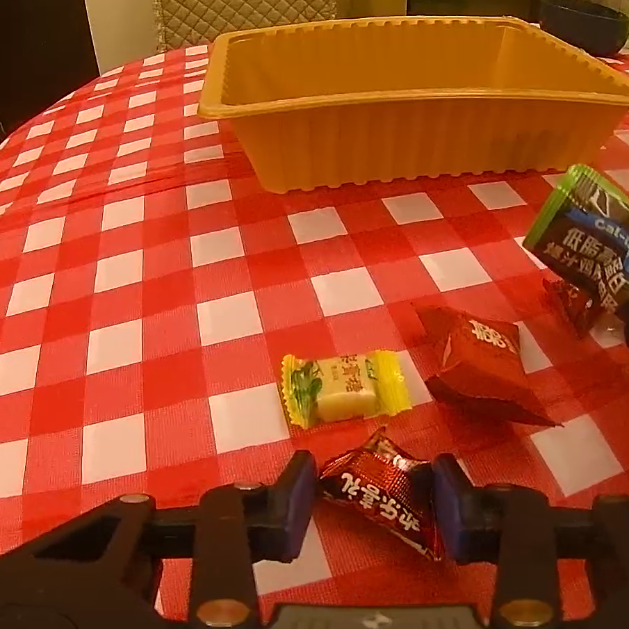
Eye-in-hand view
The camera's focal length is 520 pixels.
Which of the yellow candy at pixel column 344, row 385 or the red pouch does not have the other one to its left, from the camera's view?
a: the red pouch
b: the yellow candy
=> b
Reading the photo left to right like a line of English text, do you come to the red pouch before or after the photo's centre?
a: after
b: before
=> a
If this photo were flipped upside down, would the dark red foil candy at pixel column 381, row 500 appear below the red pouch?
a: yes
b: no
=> b
